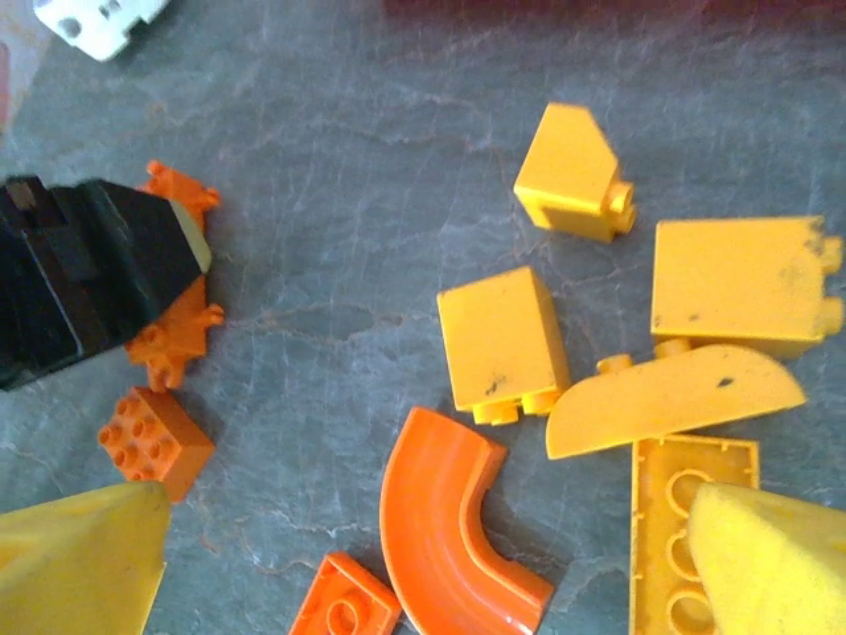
where's the orange arch relative to the fingertips? xyz in millimeters, axes x forward, y left, z up
=> (69, -9, -52)
